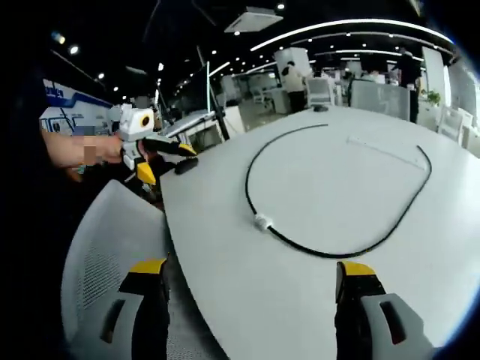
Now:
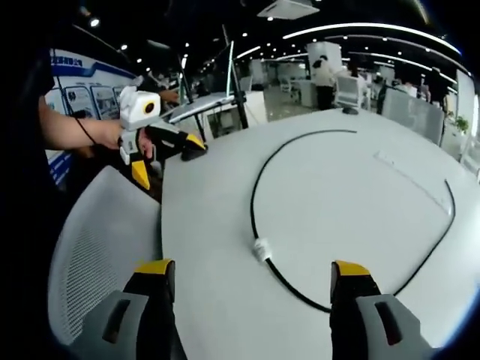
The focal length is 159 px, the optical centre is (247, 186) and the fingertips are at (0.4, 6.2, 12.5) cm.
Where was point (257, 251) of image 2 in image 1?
[258, 223]
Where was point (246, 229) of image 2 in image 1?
[246, 212]
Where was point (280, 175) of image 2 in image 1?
[266, 170]
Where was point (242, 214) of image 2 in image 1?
[239, 200]
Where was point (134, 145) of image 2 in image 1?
[136, 152]
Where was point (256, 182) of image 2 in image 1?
[246, 178]
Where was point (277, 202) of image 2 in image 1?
[268, 189]
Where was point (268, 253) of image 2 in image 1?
[269, 222]
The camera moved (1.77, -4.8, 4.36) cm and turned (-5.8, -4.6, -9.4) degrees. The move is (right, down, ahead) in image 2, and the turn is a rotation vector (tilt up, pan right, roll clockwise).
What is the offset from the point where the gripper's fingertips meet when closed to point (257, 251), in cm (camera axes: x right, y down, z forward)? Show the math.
Match in image 1: (258, 223)
Lens distortion: too large to triangulate
Depth by eye ~ 21.4 cm
Right of the camera ~ 1.4 cm
Down from the camera ~ 9.3 cm
Offset = (right, down, depth) - fingertips = (1.4, 9.3, 21.4) - (0.4, 6.2, 12.5) = (1.0, 3.1, 8.9) cm
Between the fingers? no
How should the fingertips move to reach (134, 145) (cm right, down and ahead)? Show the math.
Match in image 1: (136, 152)
Lens distortion: too large to triangulate
Depth by eye ~ 20.2 cm
Right of the camera ~ -18.1 cm
Down from the camera ~ -6.6 cm
Offset = (right, down, depth) - fingertips = (-18.1, -6.6, 20.2) - (0.4, 6.2, 12.5) = (-18.5, -12.8, 7.7) cm
Between the fingers? no
